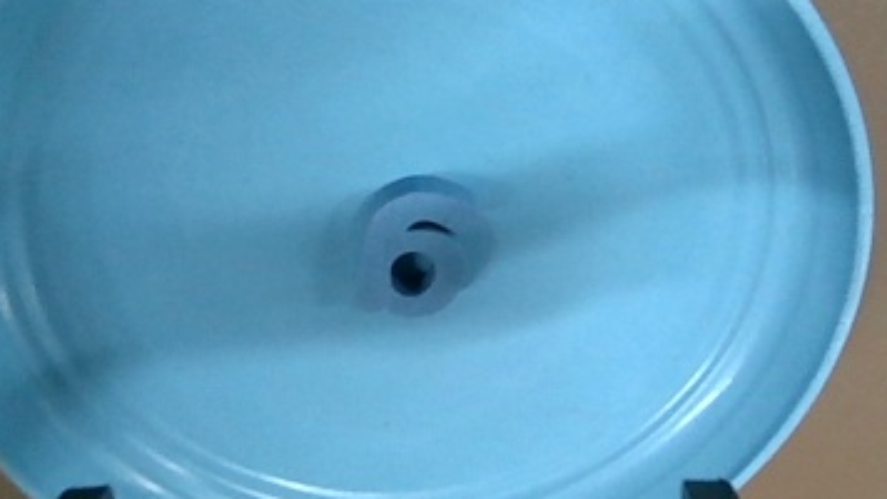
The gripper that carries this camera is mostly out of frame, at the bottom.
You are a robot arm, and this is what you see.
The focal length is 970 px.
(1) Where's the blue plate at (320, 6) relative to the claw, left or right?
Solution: Left, as far as I can tell.
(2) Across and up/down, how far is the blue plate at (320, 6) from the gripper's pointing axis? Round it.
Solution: The gripper should go 0.02 metres left and 0.08 metres up.
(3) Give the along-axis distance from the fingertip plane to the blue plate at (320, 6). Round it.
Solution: Roughly 0.04 metres ahead of the tips.
